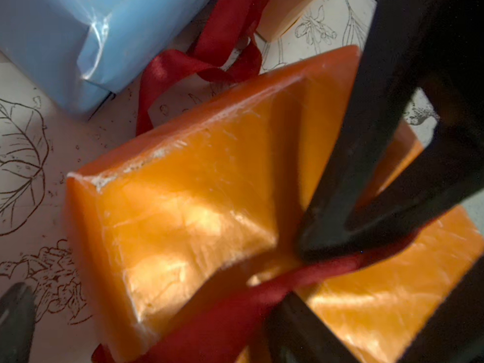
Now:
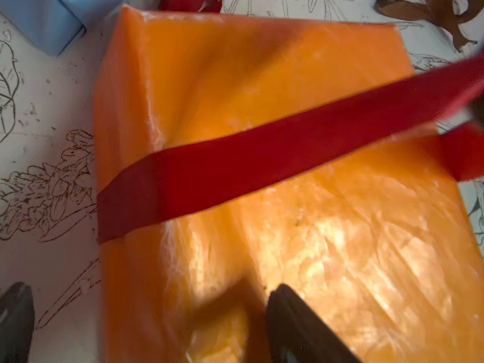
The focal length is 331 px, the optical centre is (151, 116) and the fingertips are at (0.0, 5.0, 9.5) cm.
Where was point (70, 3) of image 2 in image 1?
[102, 83]
